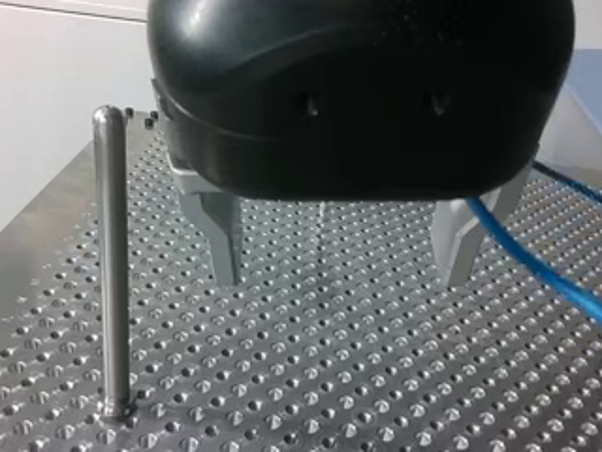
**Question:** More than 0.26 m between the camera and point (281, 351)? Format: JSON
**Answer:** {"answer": true}

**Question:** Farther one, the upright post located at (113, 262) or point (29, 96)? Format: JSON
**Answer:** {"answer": "point (29, 96)"}

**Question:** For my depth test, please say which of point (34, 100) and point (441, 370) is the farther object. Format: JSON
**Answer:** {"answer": "point (34, 100)"}

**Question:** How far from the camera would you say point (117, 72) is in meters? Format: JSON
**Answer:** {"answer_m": 1.126}

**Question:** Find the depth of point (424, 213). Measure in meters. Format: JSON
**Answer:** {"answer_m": 0.553}

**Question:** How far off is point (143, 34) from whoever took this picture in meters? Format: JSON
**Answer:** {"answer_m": 1.092}

